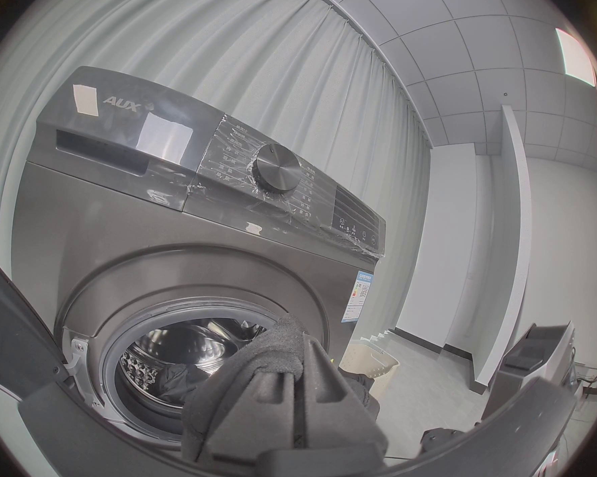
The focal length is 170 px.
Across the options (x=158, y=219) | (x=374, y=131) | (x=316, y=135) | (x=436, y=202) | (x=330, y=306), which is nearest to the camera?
(x=158, y=219)

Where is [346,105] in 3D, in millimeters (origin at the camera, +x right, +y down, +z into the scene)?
(336, -921, 1018)

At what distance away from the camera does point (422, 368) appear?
117.9 centimetres

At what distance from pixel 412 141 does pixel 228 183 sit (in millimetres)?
2416

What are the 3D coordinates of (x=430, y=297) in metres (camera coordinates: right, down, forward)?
(1.684, 0.732, 1.845)

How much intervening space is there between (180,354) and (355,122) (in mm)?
1576

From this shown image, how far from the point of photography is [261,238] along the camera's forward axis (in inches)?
7.96

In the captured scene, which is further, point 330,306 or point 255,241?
point 330,306

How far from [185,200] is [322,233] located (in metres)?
0.179

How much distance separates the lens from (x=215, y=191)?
16.4 cm

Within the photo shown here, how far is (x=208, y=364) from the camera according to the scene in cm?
46.1

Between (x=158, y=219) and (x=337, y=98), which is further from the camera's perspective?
(x=337, y=98)

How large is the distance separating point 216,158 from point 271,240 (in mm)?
110

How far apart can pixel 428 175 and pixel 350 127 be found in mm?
1943

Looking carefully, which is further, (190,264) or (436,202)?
(436,202)

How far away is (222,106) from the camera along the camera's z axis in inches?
23.50

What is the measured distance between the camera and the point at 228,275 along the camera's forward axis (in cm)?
19.7

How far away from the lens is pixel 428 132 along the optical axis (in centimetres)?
201.2

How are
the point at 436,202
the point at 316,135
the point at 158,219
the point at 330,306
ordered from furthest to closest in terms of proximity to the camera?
1. the point at 436,202
2. the point at 316,135
3. the point at 330,306
4. the point at 158,219

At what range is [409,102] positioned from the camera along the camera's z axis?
1.644 m

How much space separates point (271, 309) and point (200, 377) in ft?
1.049

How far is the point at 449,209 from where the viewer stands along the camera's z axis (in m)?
1.899

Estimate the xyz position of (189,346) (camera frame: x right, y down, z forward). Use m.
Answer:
(-0.347, 0.341, 0.437)
